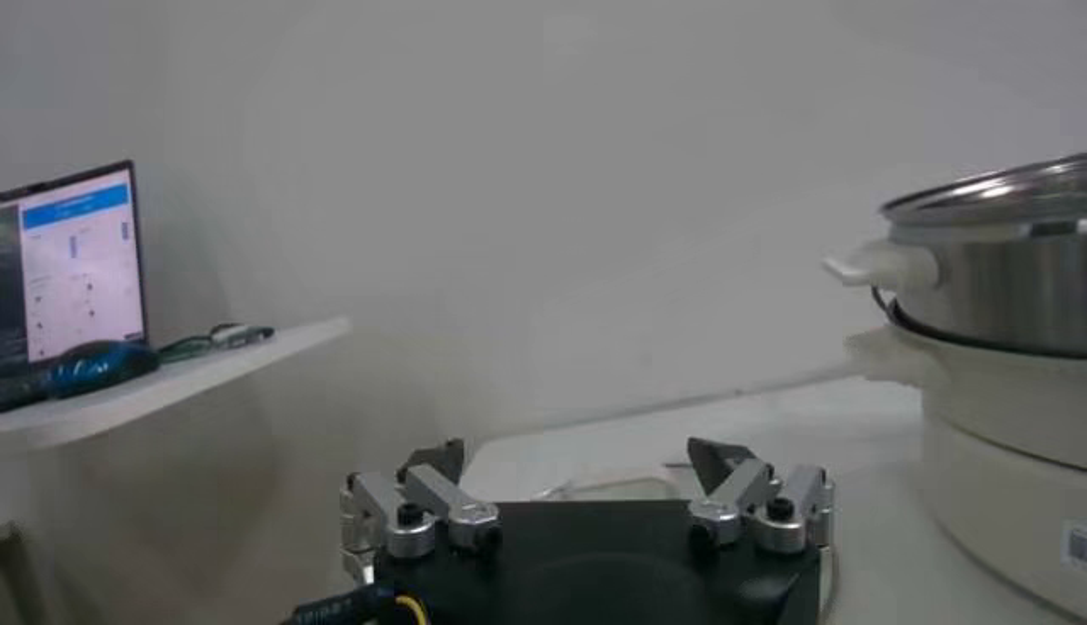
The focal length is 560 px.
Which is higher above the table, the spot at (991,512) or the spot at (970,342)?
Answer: the spot at (970,342)
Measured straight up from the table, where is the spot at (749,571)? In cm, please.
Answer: around 17.6 centimetres
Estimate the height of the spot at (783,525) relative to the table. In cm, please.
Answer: around 17.8 centimetres
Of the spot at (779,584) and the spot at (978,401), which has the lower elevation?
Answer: the spot at (978,401)
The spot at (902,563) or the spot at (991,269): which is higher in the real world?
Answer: the spot at (991,269)
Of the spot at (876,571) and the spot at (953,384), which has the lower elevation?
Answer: the spot at (876,571)
